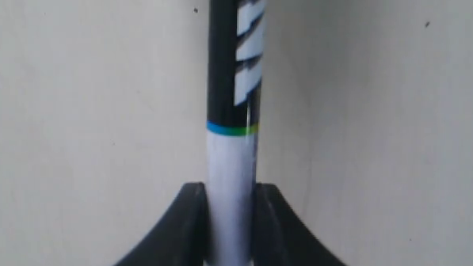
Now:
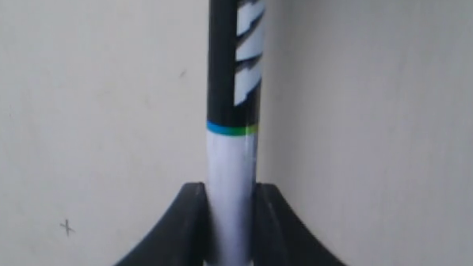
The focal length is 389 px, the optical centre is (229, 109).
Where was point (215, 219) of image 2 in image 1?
moved
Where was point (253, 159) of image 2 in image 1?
moved
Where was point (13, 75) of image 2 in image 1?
out of view
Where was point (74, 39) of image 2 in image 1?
out of view
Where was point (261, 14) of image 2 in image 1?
moved
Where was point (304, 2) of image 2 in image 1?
out of view
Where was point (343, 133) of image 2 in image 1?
out of view
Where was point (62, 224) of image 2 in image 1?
out of view
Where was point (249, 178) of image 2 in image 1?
moved
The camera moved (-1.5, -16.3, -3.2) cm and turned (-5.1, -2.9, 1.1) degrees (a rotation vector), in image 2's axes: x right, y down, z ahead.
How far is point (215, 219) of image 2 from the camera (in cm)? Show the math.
Same point in image 1: it moved, so can't triangulate
Depth ~ 10.3 cm
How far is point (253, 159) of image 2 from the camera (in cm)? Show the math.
Same point in image 1: it moved, so can't triangulate
Depth ~ 10.1 cm
